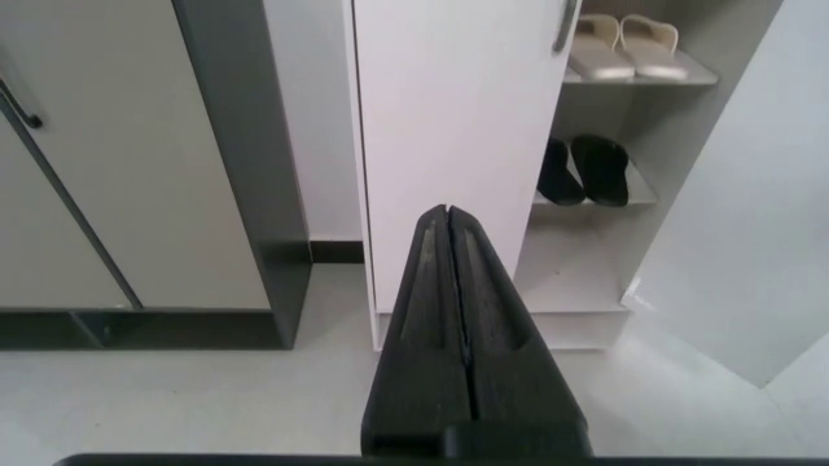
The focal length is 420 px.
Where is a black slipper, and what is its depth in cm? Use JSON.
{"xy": [600, 155], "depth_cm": 77.8}
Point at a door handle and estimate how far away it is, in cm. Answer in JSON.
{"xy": [33, 121], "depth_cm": 53.5}
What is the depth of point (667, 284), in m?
0.722
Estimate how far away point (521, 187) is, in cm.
62.0
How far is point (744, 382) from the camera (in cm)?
87.1
